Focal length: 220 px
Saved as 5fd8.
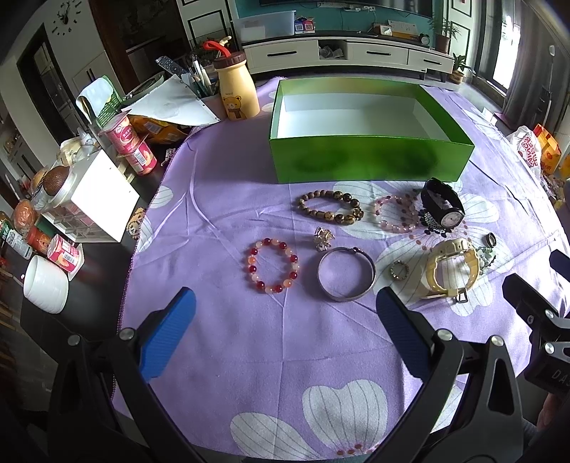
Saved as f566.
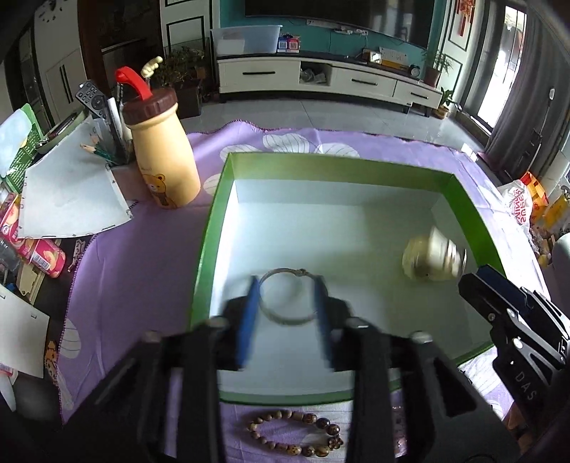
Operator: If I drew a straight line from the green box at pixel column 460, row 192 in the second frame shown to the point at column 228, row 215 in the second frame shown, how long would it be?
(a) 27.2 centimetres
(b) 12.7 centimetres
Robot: a
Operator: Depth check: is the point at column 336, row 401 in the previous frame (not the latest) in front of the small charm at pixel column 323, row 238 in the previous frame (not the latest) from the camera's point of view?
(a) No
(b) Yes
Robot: b
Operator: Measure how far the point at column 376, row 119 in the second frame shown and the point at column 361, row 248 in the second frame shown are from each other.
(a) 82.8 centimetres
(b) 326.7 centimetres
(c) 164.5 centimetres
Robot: c
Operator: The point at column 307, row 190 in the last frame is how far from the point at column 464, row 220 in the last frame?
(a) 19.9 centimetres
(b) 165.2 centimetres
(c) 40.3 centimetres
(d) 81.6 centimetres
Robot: a
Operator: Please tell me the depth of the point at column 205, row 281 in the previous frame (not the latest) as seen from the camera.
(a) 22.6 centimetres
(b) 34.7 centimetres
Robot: a
